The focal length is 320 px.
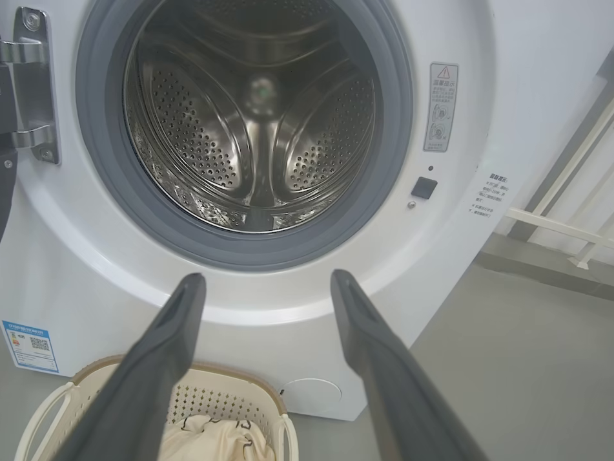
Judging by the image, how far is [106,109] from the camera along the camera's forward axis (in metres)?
0.27

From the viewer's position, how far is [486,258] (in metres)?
1.33

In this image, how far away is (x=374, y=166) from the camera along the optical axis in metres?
0.33

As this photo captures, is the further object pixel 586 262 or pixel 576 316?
pixel 586 262

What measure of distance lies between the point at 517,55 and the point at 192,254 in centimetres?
36.8

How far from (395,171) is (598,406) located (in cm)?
91.8

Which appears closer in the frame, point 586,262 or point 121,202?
point 121,202

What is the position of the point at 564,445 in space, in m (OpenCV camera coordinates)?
(0.529, 0.441, 0.681)

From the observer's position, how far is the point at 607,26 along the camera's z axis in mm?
259

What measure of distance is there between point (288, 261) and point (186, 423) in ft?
0.85

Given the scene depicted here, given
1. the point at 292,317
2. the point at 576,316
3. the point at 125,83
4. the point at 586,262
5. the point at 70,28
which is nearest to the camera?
the point at 70,28

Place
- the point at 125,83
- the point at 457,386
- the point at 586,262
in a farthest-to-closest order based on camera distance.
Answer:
the point at 586,262
the point at 457,386
the point at 125,83

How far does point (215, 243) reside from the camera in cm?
37.8

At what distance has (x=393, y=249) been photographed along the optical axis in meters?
0.39

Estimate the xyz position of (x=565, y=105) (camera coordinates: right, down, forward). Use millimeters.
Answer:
(228, -111, 292)

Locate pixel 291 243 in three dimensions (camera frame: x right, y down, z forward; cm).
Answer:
(-1.9, 1.6, 38.0)

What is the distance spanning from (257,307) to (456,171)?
0.932 feet

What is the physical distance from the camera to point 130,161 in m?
0.32

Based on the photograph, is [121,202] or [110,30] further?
[121,202]

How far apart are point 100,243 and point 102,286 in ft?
0.18

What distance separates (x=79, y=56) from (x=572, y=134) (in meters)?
1.46

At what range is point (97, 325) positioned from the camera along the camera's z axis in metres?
0.40

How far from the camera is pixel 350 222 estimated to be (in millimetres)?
362
